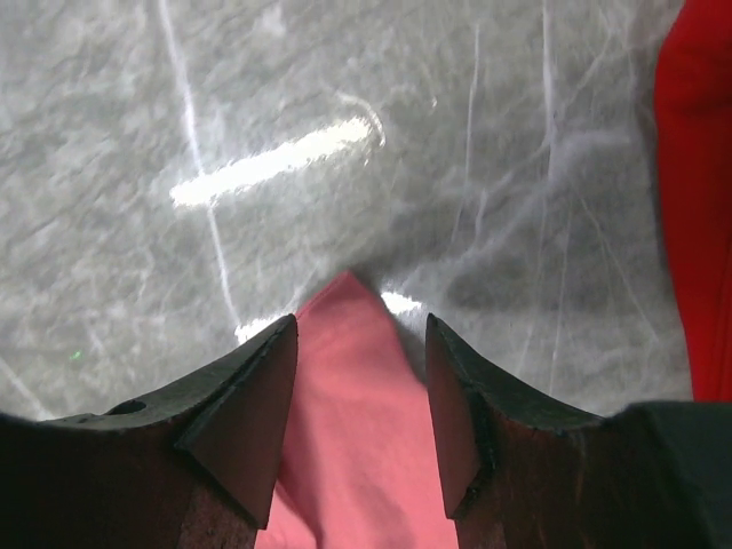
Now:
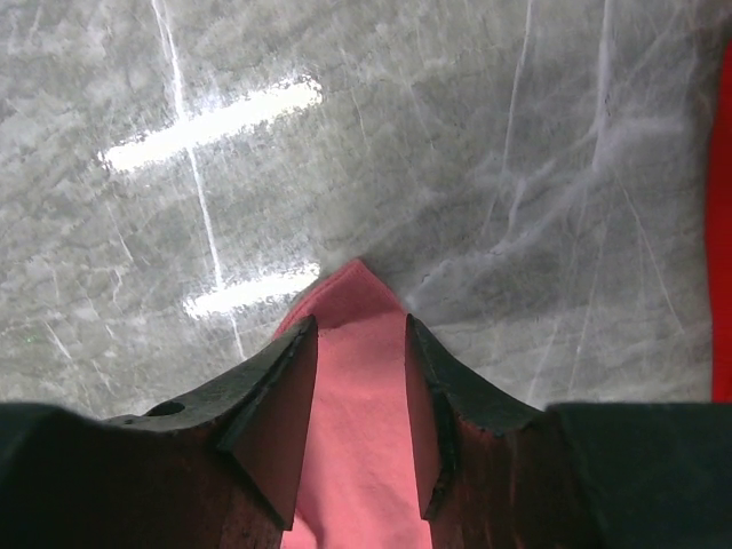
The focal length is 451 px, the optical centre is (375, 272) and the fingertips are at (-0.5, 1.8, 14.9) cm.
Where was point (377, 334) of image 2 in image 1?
[365, 336]
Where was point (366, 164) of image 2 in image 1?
[345, 178]
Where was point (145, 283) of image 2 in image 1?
[165, 285]
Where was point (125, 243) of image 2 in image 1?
[149, 249]
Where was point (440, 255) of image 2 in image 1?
[415, 261]
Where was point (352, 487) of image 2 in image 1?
[345, 487]
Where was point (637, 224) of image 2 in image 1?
[598, 231]
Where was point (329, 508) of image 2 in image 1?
[326, 507]
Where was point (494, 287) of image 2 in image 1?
[467, 292]
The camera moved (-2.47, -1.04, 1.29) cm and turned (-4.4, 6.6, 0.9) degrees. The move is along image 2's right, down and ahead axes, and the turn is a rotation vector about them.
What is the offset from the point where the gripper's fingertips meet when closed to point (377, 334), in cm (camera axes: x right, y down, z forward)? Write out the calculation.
In image 1: (365, 336)
Lens distortion: small
Without the rotation = (365, 336) rotated by (4.4, -6.6, -0.9) degrees = (314, 302)
Disparity in x = 314 - 377 = -63 px
Pixels from centre = 314 - 375 = -61 px
Depth = (focal length * move right - pixels from centre * move ahead) / disparity = (451 * (-2.47) - (-61) * 1.29) / (-63) = (-1113.97 - (-78.69)) / (-63) = -1035.28 / (-63) = 16.4 cm
Right of the camera = (x - centre x) * depth / focal length = (377 - 375) * 16.4 / 451 = 0.1 cm
Down from the camera = (y - centre y) * depth / focal length = (334 - 272) * 16.4 / 451 = 2.3 cm
Offset = (right, down, depth) - fingertips = (0.1, 2.3, 16.4) - (-0.5, 1.8, 14.9) = (0.6, 0.5, 1.5) cm
Would the fingertips close on that exact spot? maybe
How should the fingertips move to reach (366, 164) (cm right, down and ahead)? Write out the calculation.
In image 1: (345, 178)
Lens distortion: small
Without the rotation = (345, 178) rotated by (4.4, -6.6, -0.9) degrees = (289, 140)
Disparity in x = 289 - 366 = -77 px
Pixels from centre = 289 - 375 = -86 px
Depth = (focal length * move right - pixels from centre * move ahead) / disparity = (451 * (-2.47) - (-86) * 1.29) / (-77) = (-1113.97 - (-110.94)) / (-77) = -1003.03 / (-77) = 13.0 cm
Right of the camera = (x - centre x) * depth / focal length = (366 - 375) * 13.0 / 451 = -0.3 cm
Down from the camera = (y - centre y) * depth / focal length = (164 - 272) * 13.0 / 451 = -3.1 cm
Offset = (right, down, depth) - fingertips = (-0.3, -3.1, 13.0) - (-0.5, 1.8, 14.9) = (0.2, -4.9, -1.9) cm
Would the fingertips close on that exact spot? no
